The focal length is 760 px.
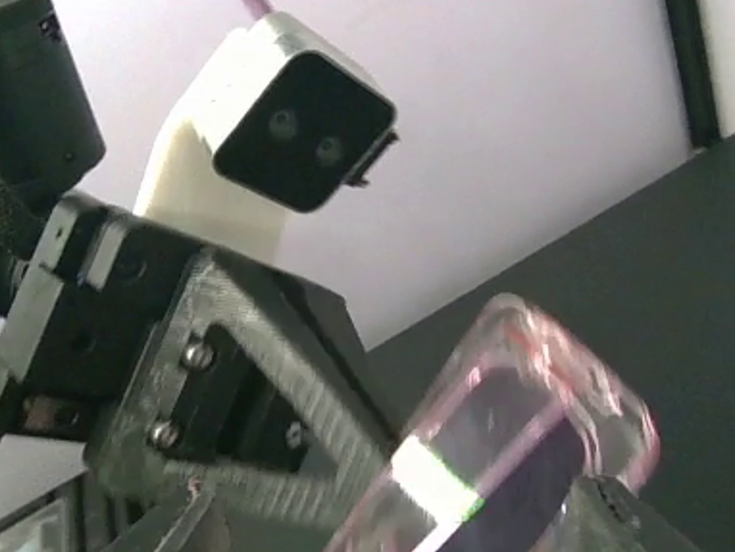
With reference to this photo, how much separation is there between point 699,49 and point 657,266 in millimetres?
299

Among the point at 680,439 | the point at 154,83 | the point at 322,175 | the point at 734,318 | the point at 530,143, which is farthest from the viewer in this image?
the point at 530,143

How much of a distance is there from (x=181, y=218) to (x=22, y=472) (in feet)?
2.09

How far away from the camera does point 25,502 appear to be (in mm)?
760

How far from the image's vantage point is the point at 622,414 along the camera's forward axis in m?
0.13

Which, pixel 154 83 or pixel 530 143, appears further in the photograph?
pixel 530 143

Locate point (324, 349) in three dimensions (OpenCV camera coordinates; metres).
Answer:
(-0.011, 0.019, 0.195)

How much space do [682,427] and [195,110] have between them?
44.2 cm

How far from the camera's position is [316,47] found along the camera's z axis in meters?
0.20

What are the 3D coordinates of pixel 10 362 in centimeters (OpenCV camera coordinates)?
(-9.1, 2.2, 19.3)

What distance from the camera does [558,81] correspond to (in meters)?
0.80

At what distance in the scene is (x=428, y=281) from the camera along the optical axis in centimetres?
83.3

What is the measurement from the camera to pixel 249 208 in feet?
0.75

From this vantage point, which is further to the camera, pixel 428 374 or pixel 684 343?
pixel 428 374

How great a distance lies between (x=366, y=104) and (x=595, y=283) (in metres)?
0.54

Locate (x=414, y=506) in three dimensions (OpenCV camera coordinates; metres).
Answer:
(0.009, 0.044, 0.145)

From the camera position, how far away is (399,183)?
777 mm

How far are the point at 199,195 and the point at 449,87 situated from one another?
0.58 metres

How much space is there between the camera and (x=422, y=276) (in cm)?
82.8

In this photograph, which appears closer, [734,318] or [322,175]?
[322,175]

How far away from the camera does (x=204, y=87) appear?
0.21m

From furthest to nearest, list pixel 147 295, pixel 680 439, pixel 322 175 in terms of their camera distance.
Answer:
pixel 680 439
pixel 322 175
pixel 147 295

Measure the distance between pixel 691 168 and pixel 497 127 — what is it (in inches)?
8.41
